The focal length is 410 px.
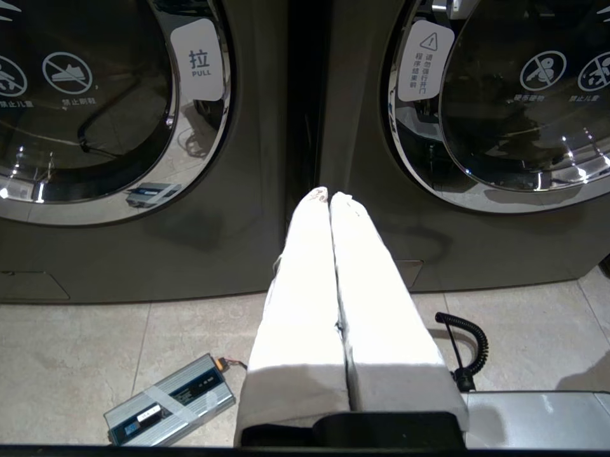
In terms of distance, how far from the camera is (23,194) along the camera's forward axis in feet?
1.974

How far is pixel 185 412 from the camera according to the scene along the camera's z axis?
74.2cm

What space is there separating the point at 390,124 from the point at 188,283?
0.529 metres

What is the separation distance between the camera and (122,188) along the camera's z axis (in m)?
0.611

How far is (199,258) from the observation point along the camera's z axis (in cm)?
79.9

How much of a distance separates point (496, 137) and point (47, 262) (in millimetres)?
794

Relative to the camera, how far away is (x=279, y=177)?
0.674 metres

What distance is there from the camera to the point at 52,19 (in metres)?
0.439

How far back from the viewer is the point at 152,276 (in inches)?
32.57

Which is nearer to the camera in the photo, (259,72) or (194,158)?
(259,72)

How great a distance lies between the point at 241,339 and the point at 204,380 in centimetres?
12.6

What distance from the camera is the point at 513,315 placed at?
3.103 ft

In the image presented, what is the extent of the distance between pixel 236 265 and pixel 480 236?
469mm

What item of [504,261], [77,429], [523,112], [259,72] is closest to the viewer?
[259,72]

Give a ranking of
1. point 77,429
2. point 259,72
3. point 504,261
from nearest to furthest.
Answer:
point 259,72, point 77,429, point 504,261

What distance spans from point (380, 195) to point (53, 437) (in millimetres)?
739

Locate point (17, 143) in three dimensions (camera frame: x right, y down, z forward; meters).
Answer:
(-0.389, -0.116, 0.551)

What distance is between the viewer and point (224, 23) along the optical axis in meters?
0.458

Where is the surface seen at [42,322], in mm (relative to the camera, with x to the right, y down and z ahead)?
(-568, 203, 879)

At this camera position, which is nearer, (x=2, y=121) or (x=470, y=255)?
(x=2, y=121)

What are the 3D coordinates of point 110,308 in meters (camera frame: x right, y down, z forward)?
(-0.431, 0.176, 0.905)

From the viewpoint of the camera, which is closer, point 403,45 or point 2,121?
point 403,45

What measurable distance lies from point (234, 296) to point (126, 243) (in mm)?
286
